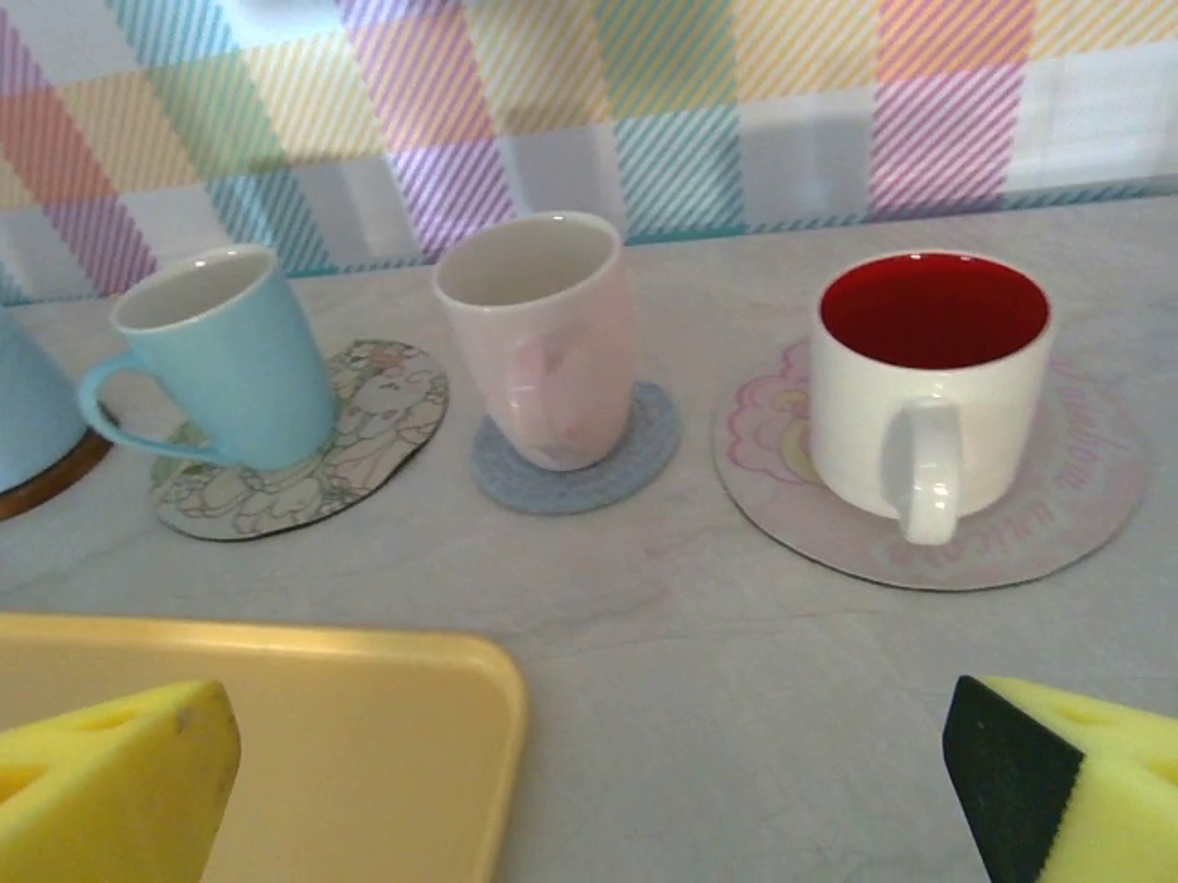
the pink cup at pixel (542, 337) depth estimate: 28 centimetres
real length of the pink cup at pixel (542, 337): 12 centimetres
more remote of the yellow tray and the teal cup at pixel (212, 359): the teal cup
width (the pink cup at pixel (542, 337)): 7 centimetres
